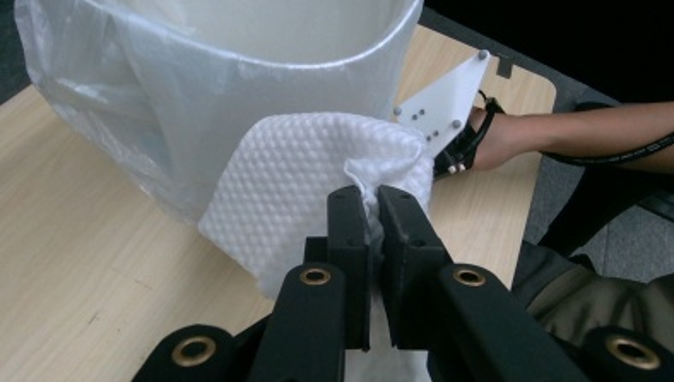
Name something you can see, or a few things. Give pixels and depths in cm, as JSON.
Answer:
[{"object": "white embossed paper towel", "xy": [315, 187], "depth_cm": 14.9}]

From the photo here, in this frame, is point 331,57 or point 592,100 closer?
point 331,57

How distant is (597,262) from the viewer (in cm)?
116.7

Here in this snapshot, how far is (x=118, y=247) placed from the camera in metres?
0.358

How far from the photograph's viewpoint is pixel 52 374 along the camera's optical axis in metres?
0.299

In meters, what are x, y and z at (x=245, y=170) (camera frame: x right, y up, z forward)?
(-0.040, 0.009, 0.162)

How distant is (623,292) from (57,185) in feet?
2.201

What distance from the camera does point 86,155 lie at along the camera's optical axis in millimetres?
404

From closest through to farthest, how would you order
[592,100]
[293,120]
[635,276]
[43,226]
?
[293,120], [43,226], [635,276], [592,100]

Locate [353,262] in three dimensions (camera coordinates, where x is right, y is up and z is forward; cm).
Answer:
(0.3, -1.5, 8.0)

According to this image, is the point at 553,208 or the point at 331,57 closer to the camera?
the point at 331,57

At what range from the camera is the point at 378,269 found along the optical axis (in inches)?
3.92

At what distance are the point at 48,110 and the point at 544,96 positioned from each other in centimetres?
65.0

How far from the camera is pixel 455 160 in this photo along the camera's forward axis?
309 mm

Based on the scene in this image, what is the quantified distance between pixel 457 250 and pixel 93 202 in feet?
1.269

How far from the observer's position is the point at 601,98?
137.4 cm

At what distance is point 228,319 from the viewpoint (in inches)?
13.35
